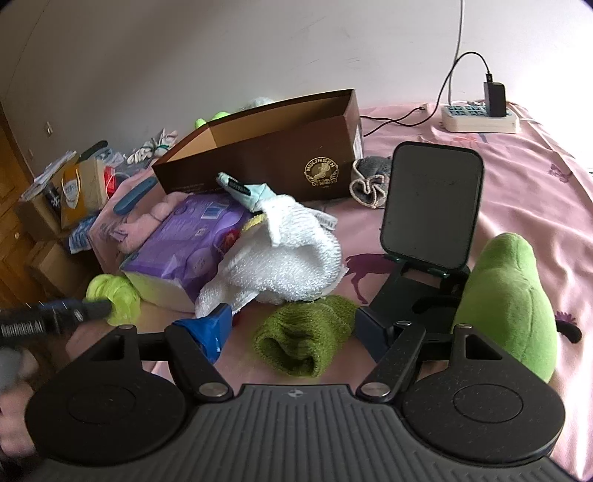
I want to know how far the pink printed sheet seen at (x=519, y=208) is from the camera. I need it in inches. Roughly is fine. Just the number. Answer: 10
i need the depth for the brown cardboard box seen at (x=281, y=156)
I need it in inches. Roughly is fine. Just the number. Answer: 13
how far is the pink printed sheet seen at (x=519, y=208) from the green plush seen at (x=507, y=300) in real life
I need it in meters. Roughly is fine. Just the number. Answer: 0.21
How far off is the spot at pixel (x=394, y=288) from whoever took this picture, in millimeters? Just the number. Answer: 223
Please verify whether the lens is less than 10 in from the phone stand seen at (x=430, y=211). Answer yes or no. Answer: Yes
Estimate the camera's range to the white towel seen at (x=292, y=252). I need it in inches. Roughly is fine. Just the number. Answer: 7
